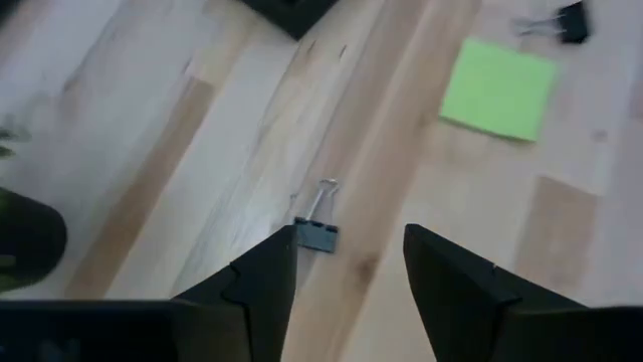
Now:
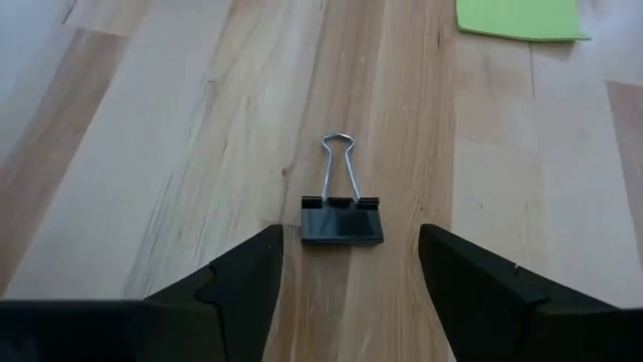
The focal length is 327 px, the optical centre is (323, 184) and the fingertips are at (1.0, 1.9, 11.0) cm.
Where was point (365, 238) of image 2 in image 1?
[325, 250]
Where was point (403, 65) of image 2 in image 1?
[388, 137]
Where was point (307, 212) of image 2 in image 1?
[295, 228]
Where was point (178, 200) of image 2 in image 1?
[228, 204]
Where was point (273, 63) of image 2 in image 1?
[302, 122]
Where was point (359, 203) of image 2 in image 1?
[327, 227]
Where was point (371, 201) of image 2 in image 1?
[334, 228]
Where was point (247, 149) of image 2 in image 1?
[273, 178]
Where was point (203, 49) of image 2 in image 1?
[261, 103]
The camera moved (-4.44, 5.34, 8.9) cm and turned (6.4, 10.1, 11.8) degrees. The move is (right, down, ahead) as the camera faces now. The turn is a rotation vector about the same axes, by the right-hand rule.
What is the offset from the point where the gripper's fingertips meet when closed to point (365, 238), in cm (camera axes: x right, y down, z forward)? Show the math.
In image 1: (325, 250)
Lens distortion: small
Corrected for the turn = (325, 250) rotated by (-6.4, -10.1, -11.8) degrees = (284, 294)
Shift in x = 284 − 365 = -81 px
Pixels from centre = 284 − 323 = -39 px
Depth = (focal length × move right − pixels from centre × move ahead) ÷ shift = (327 × (-4.44) − (-39) × 8.9) ÷ (-81) = (-1451.88 − (-347.1)) ÷ (-81) = -1104.78 ÷ (-81) = 13.6 cm
Right of the camera = (x − centre x) × depth ÷ focal length = (365 − 323) × 13.6 ÷ 327 = 1.7 cm
Down from the camera = (y − centre y) × depth ÷ focal length = (238 − 184) × 13.6 ÷ 327 = 2.2 cm
Offset = (right, down, depth) − fingertips = (1.7, 2.2, 13.6) − (1.0, 1.9, 11.0) = (0.7, 0.3, 2.6) cm
Is that point where the fingertips would close? no
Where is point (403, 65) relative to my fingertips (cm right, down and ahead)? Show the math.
In image 1: (388, 137)
Lens distortion: small
Corrected for the turn = (388, 137) rotated by (-6.4, -10.1, -11.8) degrees = (323, 168)
Shift in y = 168 − 65 = 103 px
Pixels from centre = 168 − 184 = -16 px
Depth = (focal length × move down − pixels from centre × move ahead) ÷ shift = (327 × 5.34 − (-16) × 8.9) ÷ 103 = (1746.18 − (-142.4)) ÷ 103 = 1888.58 ÷ 103 = 18.3 cm
Right of the camera = (x − centre x) × depth ÷ focal length = (403 − 323) × 18.3 ÷ 327 = 4.5 cm
Down from the camera = (y − centre y) × depth ÷ focal length = (65 − 184) × 18.3 ÷ 327 = -6.7 cm
Offset = (right, down, depth) − fingertips = (4.5, -6.7, 18.3) − (1.0, 1.9, 11.0) = (3.5, -8.6, 7.3) cm
Is that point where the fingertips would close? no
